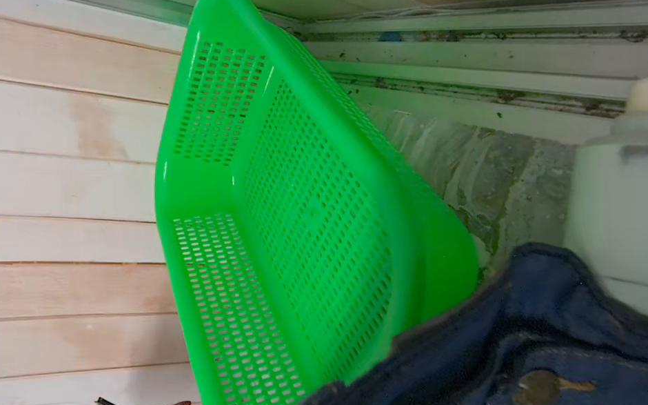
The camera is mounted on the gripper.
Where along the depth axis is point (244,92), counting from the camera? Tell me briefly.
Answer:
Approximately 494 millimetres.
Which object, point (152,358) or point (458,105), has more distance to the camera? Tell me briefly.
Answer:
That's point (152,358).
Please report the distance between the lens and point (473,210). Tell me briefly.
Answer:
303 millimetres, roughly.
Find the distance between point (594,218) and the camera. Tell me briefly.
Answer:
Approximately 186 millimetres.
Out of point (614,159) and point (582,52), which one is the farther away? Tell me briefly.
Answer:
Point (582,52) is the more distant one.
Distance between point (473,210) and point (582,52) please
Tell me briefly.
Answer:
Just about 102 millimetres.
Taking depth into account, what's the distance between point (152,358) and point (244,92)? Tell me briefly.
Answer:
The distance is about 350 millimetres.
